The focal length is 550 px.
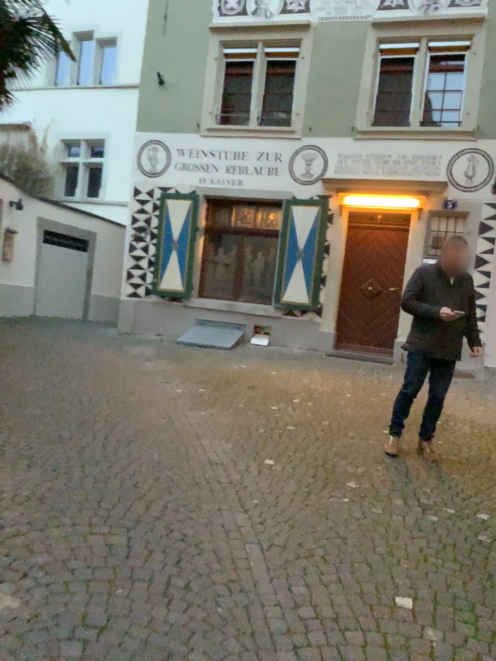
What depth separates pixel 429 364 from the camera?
424cm

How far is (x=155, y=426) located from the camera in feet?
14.8

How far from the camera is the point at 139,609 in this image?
209 centimetres

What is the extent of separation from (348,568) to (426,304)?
2274mm

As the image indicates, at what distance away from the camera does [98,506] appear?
2.90 m

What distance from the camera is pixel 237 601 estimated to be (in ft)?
7.42

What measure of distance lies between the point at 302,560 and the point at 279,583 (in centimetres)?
25

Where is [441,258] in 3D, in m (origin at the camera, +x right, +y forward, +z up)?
(1.50, 4.27, 0.50)

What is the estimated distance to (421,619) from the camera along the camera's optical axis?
225cm

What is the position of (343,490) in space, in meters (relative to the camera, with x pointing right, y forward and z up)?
(0.62, 3.54, -1.07)

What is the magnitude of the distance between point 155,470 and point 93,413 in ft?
3.95

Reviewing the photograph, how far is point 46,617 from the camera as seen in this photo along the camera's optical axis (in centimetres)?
196

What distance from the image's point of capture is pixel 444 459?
438 cm

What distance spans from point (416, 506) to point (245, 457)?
4.05 ft

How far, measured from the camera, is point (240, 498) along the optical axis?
331cm

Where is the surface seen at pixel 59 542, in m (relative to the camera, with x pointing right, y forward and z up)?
(-0.84, 2.47, -0.98)

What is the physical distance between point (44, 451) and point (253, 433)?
1.72 m
